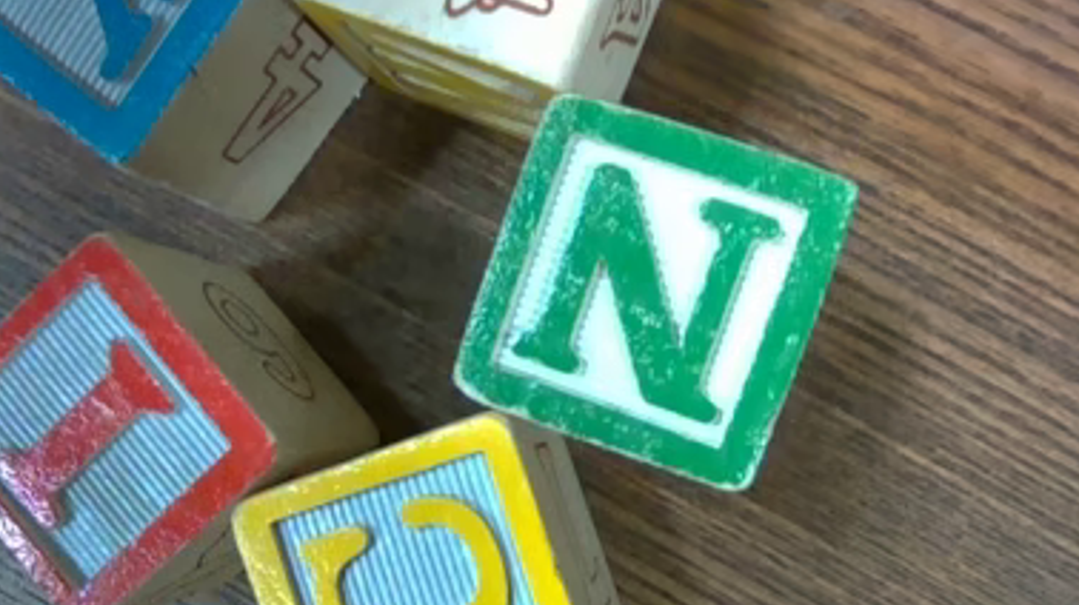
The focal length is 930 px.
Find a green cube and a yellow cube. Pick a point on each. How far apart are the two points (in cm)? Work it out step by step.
Green cube: pixel (657, 278), depth ≈ 8.4 cm
Yellow cube: pixel (423, 555), depth ≈ 8.7 cm
Offset across the image ≈ 3.3 cm
Depth offset = 8.7 - 8.4 = 0.3 cm
Distance = sqrt(offset across the image^2 + depth offset^2) = sqrt(3.3^2 + 0.3^2) = 3.3 cm
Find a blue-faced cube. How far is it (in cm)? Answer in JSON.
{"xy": [132, 18], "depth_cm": 8.9}
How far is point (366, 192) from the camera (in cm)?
11.8
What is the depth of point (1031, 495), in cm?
10.9
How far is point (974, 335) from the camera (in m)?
0.109
